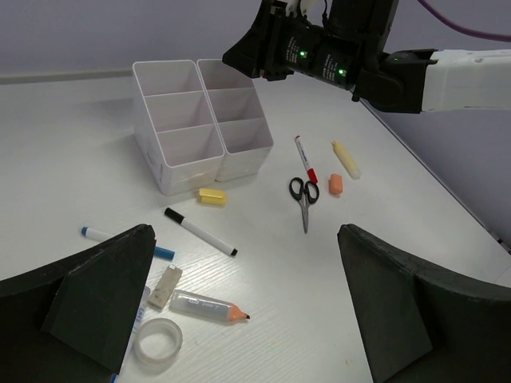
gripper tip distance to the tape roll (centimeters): 28
